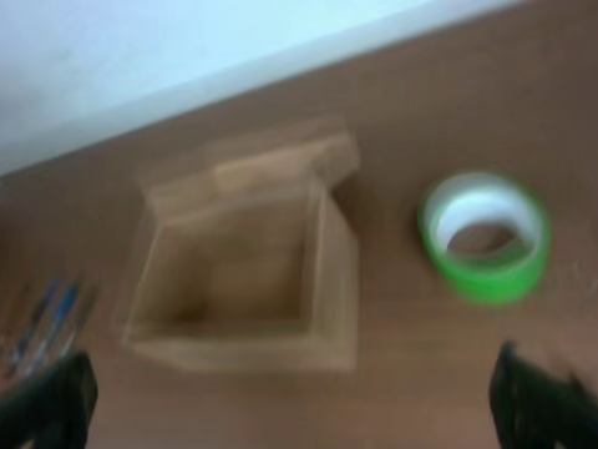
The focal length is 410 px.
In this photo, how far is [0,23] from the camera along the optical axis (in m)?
0.60

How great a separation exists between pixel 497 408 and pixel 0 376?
0.67 meters

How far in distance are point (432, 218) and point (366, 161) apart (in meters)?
0.13

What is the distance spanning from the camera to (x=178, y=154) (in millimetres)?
631

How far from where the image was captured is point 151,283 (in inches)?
16.37

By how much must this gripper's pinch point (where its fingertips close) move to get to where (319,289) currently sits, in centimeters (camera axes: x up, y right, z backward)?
(-1.7, 1.8, -22.6)

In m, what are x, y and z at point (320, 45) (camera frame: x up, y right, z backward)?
(0.270, 0.033, -0.607)

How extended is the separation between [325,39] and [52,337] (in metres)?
0.57

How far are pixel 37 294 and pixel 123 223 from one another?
0.561ft

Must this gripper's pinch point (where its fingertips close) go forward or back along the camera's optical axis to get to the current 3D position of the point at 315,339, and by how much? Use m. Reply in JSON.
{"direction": "forward", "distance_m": 0.221}

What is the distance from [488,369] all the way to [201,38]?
22.52 inches

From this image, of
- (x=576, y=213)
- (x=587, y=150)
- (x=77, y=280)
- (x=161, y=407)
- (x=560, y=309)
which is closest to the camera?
(x=560, y=309)

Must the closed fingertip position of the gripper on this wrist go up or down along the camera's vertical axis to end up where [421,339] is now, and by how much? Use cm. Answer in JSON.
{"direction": "down", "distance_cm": 6.6}

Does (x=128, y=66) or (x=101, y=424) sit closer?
(x=101, y=424)

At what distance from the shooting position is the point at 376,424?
0.33 m

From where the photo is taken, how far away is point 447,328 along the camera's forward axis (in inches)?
13.68

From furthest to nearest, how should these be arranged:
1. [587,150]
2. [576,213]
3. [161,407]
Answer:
[161,407]
[587,150]
[576,213]

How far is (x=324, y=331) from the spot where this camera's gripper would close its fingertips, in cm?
23.4

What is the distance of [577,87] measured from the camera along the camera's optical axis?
1.338 feet

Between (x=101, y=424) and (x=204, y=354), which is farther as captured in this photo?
(x=101, y=424)

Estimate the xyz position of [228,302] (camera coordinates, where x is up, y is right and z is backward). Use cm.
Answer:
(-8.7, -7.9, -45.4)

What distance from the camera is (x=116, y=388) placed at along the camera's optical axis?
1.504ft

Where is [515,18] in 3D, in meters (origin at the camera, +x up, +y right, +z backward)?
(0.249, 0.260, -0.485)

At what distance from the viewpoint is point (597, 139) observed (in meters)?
0.37

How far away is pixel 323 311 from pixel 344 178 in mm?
196

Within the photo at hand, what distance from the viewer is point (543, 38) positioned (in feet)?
1.49
